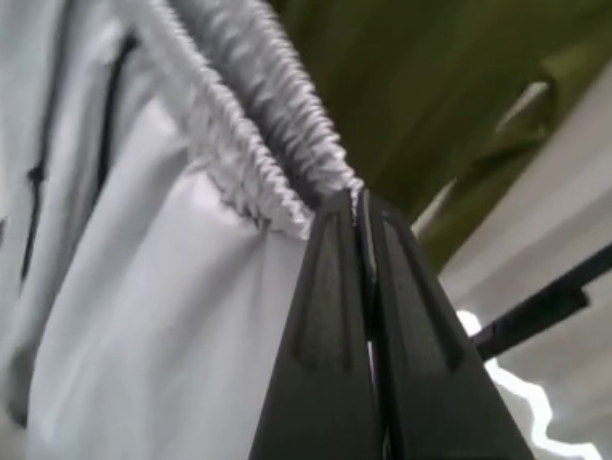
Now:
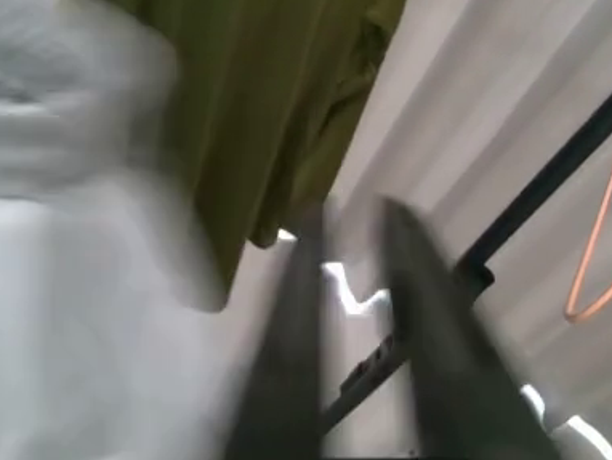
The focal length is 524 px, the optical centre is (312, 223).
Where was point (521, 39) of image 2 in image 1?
out of view
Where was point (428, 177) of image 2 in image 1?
[538, 207]
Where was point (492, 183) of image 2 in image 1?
[605, 227]
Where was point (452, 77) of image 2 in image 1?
[587, 112]
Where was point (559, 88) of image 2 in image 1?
out of view
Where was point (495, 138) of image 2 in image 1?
out of view
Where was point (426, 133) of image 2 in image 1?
[547, 164]
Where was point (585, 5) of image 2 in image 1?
out of view
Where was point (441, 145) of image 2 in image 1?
[559, 178]
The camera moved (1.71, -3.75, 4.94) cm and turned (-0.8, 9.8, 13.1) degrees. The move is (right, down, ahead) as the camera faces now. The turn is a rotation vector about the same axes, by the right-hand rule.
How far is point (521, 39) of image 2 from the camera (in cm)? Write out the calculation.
In image 1: out of view, so can't triangulate
Depth ≈ 95.9 cm
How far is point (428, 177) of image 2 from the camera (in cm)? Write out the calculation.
In image 1: (538, 207)
Lens distortion: small
Without the rotation = (538, 207) rotated by (0.8, -9.8, -13.1) degrees = (429, 163)
Disparity in y = 163 − 177 = -14 px
Pixels from centre = 163 − 223 = -60 px
Depth = (focal length × move down − pixels from centre × move ahead) / disparity = (524 × (-3.75) − (-60) × 4.94) / (-14) = (-1965 − (-296.4)) / (-14) = -1668.6 / (-14) = 119.2 cm
